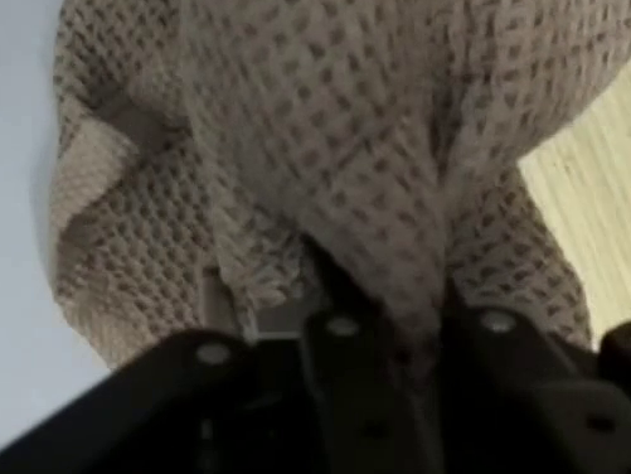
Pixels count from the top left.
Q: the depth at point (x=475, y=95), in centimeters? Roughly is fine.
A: 15 centimeters
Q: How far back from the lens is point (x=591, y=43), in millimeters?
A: 158 millimeters
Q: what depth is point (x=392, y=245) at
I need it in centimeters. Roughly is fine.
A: 14 centimeters
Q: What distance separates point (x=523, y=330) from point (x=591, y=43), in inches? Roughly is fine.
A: 2 inches
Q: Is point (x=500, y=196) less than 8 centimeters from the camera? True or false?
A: False
